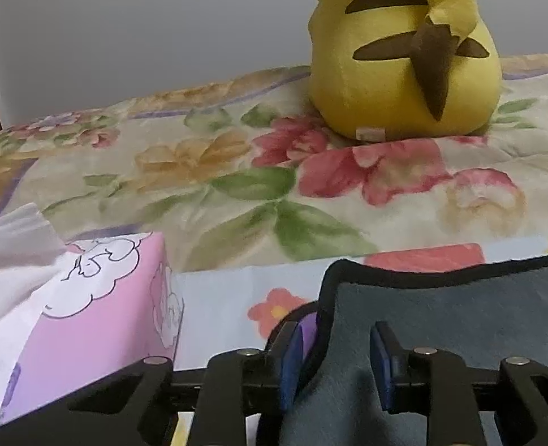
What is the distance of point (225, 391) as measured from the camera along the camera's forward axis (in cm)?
8.3

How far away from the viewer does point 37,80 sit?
4.484 feet

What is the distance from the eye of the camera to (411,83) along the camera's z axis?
15.09 inches

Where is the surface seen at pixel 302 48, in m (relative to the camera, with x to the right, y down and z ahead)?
(0.081, -0.589, 1.343)

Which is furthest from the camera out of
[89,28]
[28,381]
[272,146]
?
[89,28]

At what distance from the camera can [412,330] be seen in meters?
0.186

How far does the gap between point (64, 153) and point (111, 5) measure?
3.296ft

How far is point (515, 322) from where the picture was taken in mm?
179

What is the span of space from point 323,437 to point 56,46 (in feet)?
5.257

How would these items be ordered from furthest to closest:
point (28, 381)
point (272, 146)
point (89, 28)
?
point (89, 28)
point (272, 146)
point (28, 381)

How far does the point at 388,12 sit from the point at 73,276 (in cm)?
37.6

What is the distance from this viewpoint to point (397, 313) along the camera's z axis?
0.647 ft

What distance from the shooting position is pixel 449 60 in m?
0.361

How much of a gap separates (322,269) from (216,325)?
0.237 feet

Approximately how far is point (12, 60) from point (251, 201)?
59.34 inches

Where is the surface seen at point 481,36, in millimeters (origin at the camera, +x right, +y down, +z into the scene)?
(226, -215, 401)

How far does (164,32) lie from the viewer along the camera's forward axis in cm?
130.5

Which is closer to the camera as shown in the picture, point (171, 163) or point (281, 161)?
point (281, 161)

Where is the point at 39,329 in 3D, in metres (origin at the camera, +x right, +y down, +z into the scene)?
(-0.095, 0.041, 0.146)

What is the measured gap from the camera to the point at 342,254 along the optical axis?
29.6 centimetres

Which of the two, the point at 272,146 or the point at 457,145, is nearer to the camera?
the point at 457,145

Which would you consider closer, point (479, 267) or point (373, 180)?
point (479, 267)

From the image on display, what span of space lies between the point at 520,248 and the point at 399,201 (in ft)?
0.398
